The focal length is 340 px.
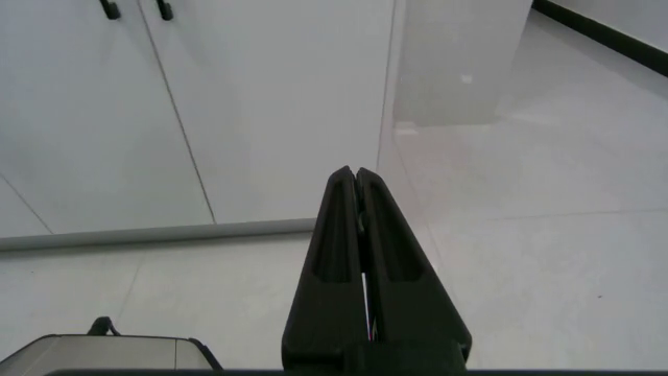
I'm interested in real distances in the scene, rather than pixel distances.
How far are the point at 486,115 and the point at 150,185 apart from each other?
122.2 centimetres

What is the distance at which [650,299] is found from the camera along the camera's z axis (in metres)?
0.78

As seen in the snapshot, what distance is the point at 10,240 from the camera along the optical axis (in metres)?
0.89

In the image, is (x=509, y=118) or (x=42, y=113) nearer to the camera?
(x=42, y=113)

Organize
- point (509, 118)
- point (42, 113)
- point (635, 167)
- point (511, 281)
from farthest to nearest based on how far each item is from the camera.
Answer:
1. point (509, 118)
2. point (635, 167)
3. point (511, 281)
4. point (42, 113)

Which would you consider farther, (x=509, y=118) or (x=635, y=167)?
(x=509, y=118)

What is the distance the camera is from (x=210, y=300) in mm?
789

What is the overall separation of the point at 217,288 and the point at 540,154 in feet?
3.61

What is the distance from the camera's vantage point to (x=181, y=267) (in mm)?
849

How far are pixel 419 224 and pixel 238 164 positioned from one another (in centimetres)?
51.8

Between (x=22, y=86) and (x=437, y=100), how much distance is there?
1.20 meters

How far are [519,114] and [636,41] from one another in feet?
3.27

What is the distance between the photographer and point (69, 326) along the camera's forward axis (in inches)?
29.39

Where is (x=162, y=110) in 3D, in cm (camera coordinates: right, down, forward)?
(-30.6, -14.2, 60.1)

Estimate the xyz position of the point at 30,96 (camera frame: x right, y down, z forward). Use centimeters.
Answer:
(-52.3, -16.2, 57.9)

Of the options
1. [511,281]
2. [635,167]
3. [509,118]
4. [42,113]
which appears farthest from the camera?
[509,118]

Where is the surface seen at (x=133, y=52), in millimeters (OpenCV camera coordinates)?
(-319, -218, 534)

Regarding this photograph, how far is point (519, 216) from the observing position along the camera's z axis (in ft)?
3.15

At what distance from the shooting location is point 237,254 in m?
0.87

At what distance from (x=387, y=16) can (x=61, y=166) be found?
69.0 cm

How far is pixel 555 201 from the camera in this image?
3.286 ft

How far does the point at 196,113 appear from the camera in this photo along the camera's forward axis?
1.993 ft

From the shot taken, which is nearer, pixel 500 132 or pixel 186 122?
pixel 186 122
